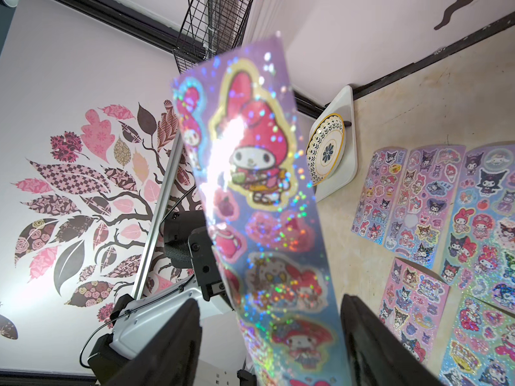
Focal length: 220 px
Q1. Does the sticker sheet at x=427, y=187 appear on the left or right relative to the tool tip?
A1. right

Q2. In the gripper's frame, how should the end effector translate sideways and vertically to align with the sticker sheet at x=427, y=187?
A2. right: 23.8 centimetres / down: 6.2 centimetres

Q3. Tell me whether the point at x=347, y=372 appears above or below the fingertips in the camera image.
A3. below

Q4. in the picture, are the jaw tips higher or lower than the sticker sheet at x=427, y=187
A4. lower

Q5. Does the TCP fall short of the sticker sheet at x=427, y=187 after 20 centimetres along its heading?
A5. yes

